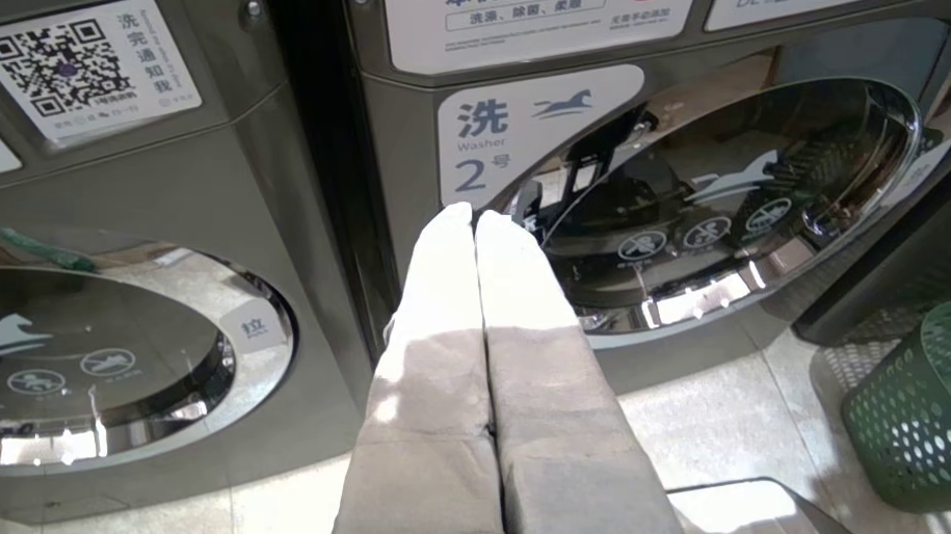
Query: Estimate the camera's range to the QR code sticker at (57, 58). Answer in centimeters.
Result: around 37.5 centimeters
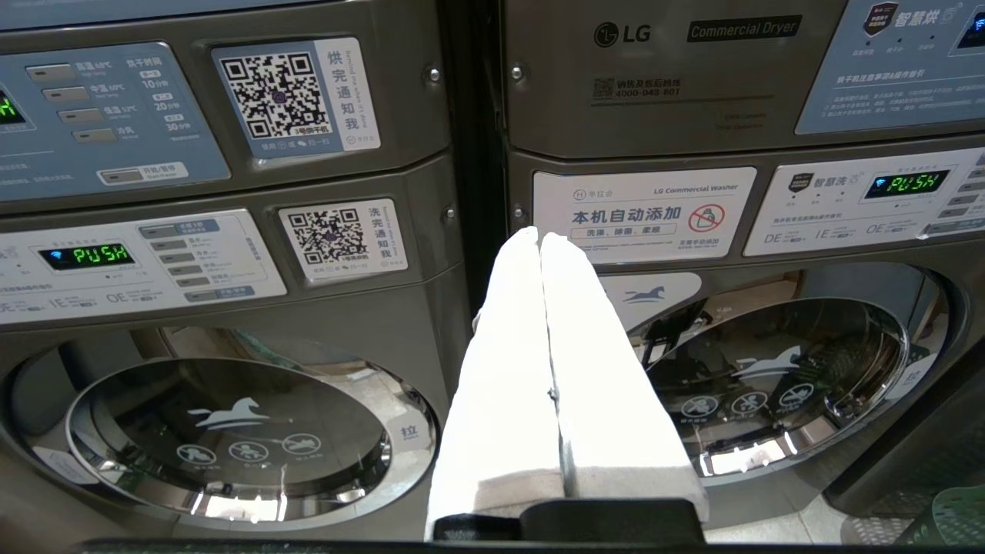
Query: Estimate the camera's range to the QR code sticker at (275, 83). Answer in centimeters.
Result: around 35.1 centimeters
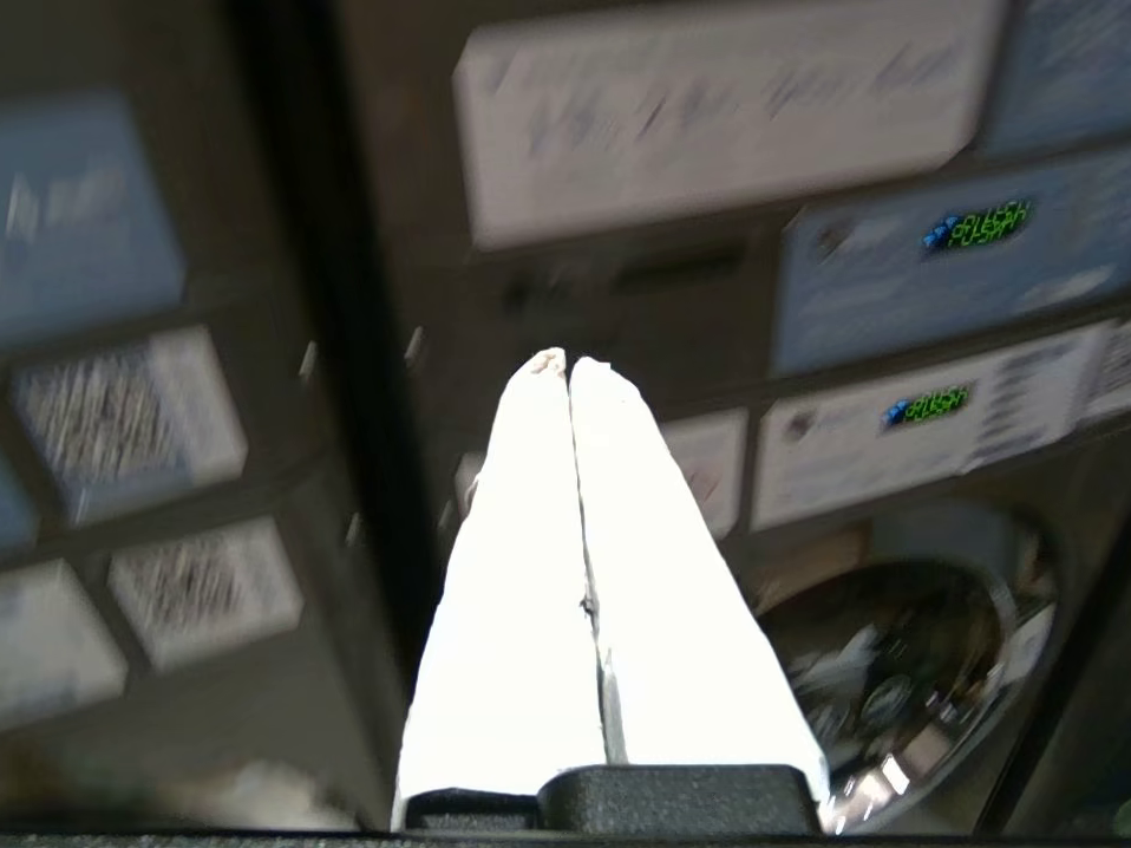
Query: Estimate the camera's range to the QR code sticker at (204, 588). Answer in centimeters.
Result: around 49.6 centimeters
